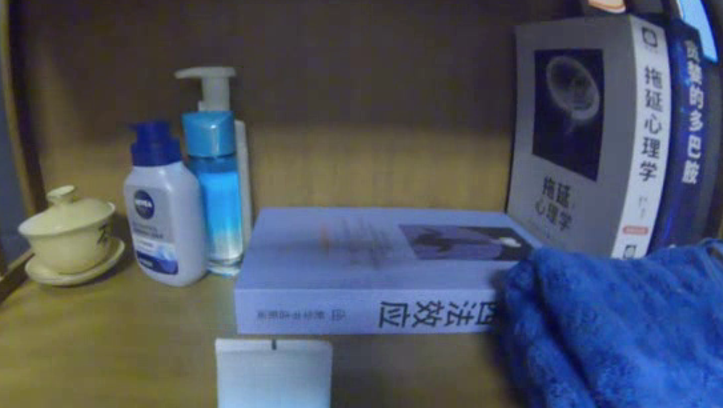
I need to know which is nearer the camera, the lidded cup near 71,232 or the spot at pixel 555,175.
The lidded cup near 71,232.

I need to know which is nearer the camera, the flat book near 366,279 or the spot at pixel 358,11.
The flat book near 366,279.

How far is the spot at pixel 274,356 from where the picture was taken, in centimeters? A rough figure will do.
About 12 centimeters.

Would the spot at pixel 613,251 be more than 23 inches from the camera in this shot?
No.

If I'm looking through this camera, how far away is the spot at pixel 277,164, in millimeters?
About 388 millimeters.

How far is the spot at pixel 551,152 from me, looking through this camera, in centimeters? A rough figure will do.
About 34 centimeters.

